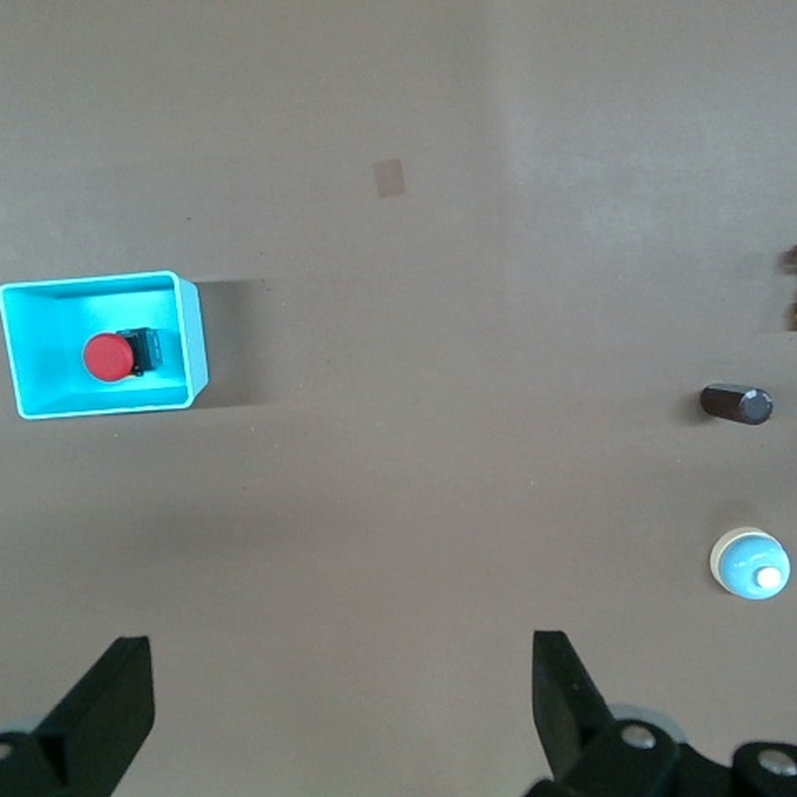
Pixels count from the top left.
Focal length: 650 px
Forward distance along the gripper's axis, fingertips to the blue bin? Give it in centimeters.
37.9cm
